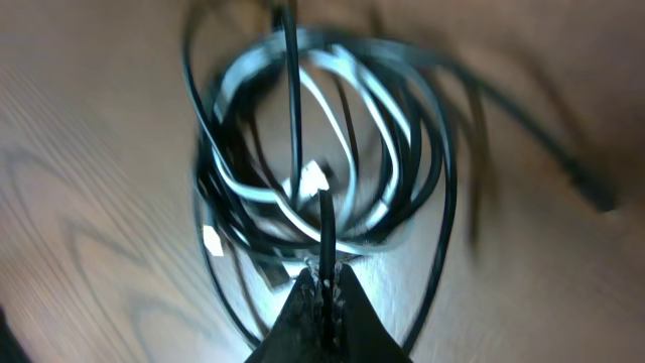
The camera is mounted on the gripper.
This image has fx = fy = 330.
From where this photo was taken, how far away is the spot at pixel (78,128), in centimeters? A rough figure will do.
Roughly 27 cm.

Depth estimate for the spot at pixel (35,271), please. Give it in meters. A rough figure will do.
Its depth is about 0.31 m.

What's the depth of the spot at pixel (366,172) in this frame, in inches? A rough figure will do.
7 in from the camera.

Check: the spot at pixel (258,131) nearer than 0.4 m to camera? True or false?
True

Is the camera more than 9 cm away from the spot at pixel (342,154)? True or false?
True

